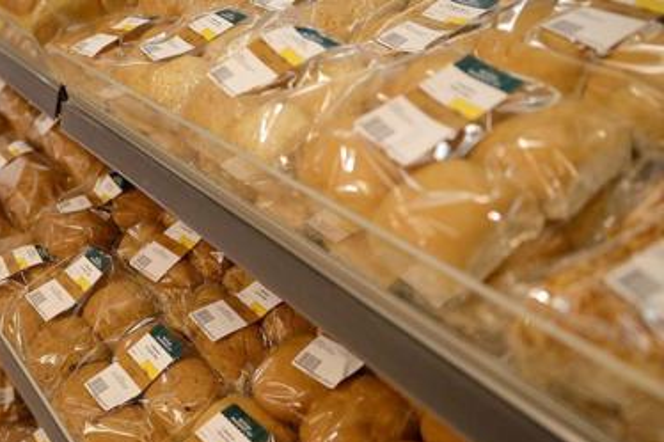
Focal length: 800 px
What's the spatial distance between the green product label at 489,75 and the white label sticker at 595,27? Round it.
Roughly 9 cm.
